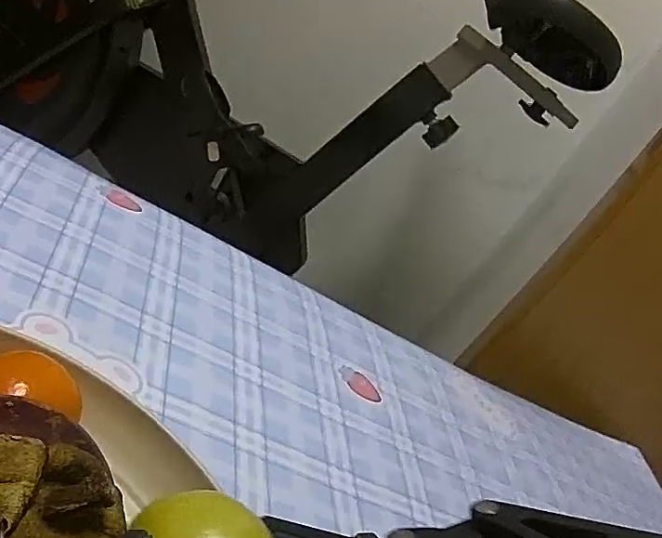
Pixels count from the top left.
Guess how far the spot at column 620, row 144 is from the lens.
115.5 centimeters

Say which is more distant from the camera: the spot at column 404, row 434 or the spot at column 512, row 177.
The spot at column 512, row 177

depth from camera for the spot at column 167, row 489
21.3 centimeters

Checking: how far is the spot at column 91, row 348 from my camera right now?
28.0 centimeters

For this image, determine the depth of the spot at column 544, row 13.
79.0 centimeters

